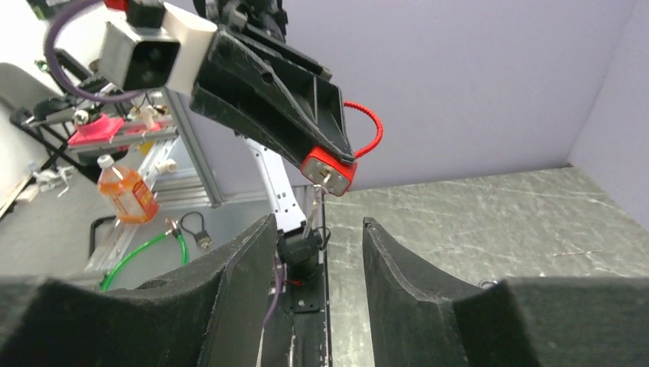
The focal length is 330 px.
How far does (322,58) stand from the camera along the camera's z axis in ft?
2.398

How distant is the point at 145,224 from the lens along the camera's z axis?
2.965ft

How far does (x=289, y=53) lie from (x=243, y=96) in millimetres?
49

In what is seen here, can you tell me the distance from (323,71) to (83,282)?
79.7cm

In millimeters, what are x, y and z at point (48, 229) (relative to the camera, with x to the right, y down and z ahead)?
(-1863, 316, 2169)

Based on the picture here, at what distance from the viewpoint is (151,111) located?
1301mm

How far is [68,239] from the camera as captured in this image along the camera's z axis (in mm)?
2076

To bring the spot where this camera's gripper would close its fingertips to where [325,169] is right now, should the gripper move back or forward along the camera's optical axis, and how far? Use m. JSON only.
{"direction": "forward", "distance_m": 0.065}

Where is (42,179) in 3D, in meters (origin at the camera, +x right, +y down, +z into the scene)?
(-2.299, -0.022, 2.620)

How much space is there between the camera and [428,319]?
0.162 feet

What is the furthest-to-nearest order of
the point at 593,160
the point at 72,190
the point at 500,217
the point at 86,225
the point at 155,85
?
1. the point at 72,190
2. the point at 86,225
3. the point at 593,160
4. the point at 500,217
5. the point at 155,85

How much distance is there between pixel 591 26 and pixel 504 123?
0.862 feet

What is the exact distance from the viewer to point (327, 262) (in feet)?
2.452

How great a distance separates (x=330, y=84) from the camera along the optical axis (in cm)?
26.5

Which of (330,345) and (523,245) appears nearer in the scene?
(330,345)

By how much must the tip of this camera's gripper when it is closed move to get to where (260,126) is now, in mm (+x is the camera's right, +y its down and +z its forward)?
(-46, -59, 95)

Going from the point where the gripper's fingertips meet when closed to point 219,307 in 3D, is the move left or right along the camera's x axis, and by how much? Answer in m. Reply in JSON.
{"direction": "left", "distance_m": 0.020}

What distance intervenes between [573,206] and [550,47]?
0.377 meters

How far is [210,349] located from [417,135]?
0.851 metres

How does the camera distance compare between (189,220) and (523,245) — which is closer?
(523,245)

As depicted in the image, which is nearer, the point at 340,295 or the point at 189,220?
the point at 340,295

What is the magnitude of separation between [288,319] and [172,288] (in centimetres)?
62.6

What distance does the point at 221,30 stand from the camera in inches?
8.57

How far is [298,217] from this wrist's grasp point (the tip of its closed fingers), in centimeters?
48.2

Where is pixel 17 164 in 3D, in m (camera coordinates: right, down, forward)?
(-2.420, -0.140, 2.544)

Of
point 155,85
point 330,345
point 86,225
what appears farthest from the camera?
point 86,225

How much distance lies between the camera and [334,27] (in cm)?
69.3
